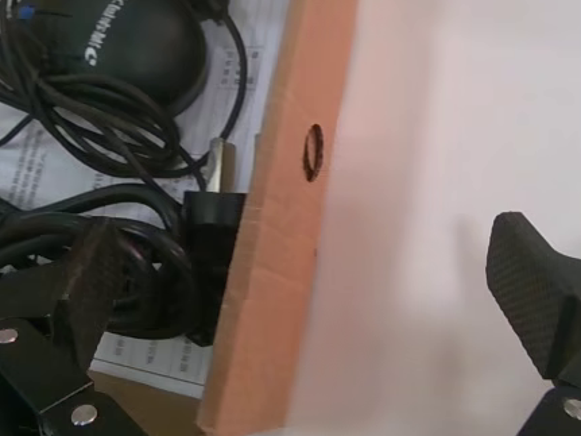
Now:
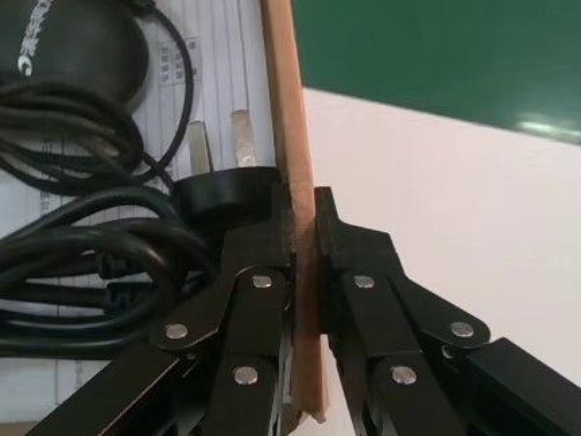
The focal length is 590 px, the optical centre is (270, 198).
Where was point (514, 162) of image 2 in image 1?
out of view
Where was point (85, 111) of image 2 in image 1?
moved
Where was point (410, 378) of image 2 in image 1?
on the gripper
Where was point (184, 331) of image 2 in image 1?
on the gripper
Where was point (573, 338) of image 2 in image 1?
out of view
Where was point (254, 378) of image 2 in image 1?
on the gripper
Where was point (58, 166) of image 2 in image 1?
moved
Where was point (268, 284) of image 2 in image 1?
on the gripper
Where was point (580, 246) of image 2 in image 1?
out of view
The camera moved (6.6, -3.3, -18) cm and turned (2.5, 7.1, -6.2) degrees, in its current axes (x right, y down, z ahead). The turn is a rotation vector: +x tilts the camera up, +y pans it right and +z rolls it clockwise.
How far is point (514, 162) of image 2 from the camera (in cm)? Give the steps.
Same point in image 1: out of view, so can't triangulate
Estimated depth ~ 36.2 cm
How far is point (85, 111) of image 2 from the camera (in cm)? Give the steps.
Same point in image 1: it moved, so can't triangulate
Estimated depth ~ 19.6 cm
